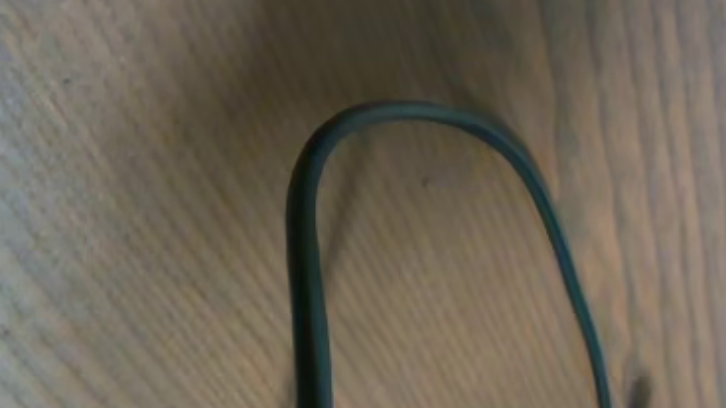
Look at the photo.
Depth estimate for pixel (580, 146), please. Answer: 20.7cm, roughly.
Estimate the distance from the camera to pixel (356, 119). Answer: Looks like 16.5cm.
Pixel (6, 324) is how far from the camera? Answer: It's about 13.9cm away.
Report the depth value at pixel (421, 286). Answer: I'd estimate 19.3cm.
